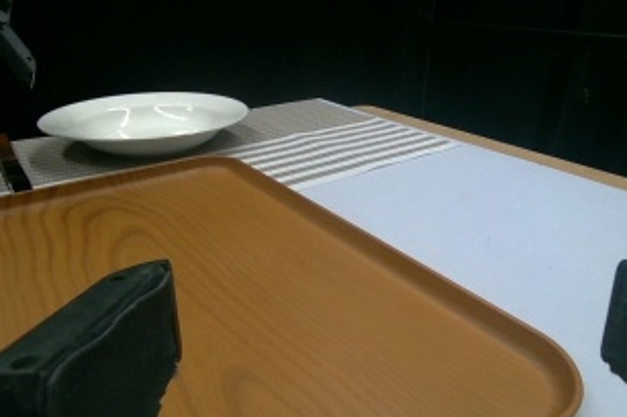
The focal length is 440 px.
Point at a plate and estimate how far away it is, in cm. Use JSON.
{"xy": [139, 117], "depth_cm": 53.8}
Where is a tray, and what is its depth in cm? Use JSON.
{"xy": [227, 276], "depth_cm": 26.8}
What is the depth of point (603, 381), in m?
0.211
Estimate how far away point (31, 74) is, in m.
0.340
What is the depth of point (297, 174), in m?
0.424
